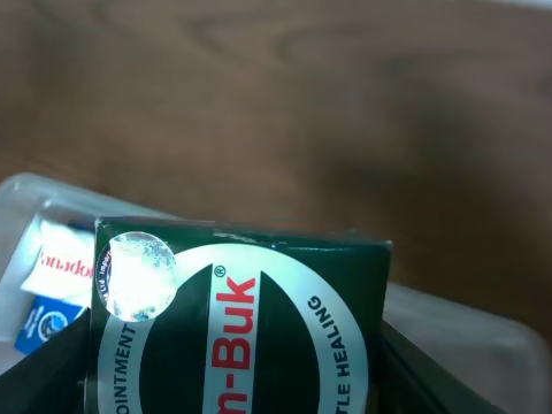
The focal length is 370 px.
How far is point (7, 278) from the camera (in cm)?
25.1
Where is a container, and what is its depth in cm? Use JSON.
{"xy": [490, 351], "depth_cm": 20.3}
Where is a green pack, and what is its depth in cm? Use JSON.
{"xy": [237, 309], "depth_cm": 7.4}
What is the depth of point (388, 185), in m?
0.314
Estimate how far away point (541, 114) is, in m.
0.321
